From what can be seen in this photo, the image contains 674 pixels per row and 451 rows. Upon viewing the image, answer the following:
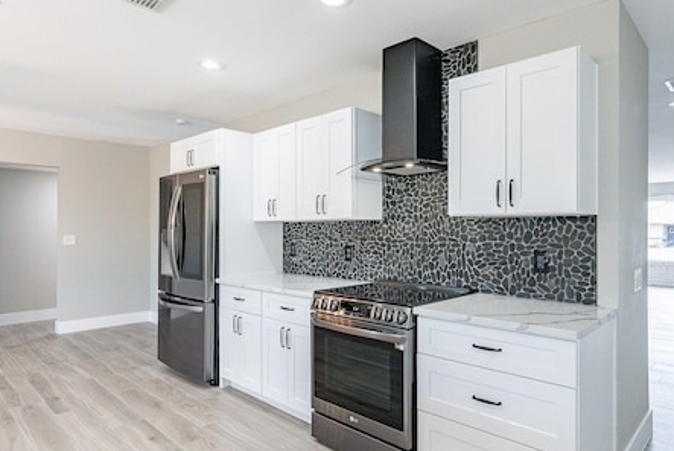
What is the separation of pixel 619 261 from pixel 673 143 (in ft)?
15.3

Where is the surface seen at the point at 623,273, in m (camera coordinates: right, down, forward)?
(1.61, 0.27, 2.33)

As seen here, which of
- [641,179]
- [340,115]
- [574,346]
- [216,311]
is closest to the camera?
[574,346]

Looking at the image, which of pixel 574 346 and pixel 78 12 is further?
pixel 78 12

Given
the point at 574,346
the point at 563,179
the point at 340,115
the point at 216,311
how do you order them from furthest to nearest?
1. the point at 216,311
2. the point at 340,115
3. the point at 563,179
4. the point at 574,346

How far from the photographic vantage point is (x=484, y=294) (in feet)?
9.19

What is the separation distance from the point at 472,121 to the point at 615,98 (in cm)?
78

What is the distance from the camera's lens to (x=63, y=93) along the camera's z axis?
4.36 meters

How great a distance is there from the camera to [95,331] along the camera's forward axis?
634 cm

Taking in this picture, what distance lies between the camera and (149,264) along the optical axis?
7109mm

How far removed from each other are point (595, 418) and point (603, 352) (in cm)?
32

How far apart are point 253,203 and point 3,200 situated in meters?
4.74

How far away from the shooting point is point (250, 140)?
14.0ft

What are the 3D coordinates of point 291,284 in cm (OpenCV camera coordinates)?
(-35, 47, 360)

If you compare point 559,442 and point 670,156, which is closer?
point 559,442

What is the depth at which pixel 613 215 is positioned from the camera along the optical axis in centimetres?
229

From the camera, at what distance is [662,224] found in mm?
10937

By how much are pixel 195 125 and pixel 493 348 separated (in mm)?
4729

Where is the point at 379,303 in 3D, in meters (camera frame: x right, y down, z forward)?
(0.25, 0.45, 2.52)

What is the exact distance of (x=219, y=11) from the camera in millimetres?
2685

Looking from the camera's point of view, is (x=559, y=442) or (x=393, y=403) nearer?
(x=559, y=442)

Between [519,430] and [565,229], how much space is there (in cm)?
119

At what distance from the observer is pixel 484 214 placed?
2.58 m
